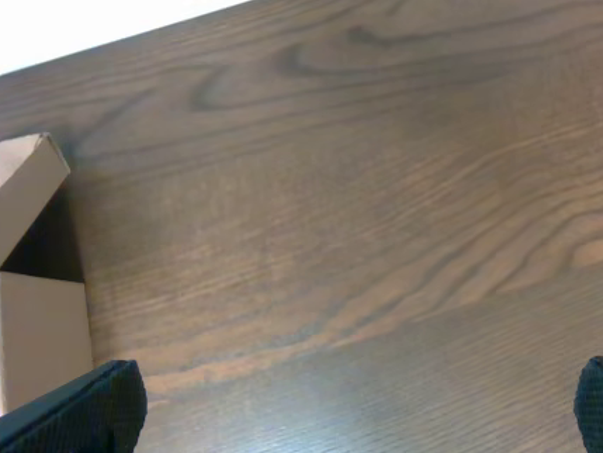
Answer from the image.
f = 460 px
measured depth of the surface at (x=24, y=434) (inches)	3
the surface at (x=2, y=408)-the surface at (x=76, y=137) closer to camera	surface at (x=2, y=408)
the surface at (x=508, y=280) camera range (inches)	15
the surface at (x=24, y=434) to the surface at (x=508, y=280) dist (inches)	15
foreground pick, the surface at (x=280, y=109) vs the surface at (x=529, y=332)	surface at (x=529, y=332)
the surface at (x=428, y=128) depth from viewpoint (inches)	16
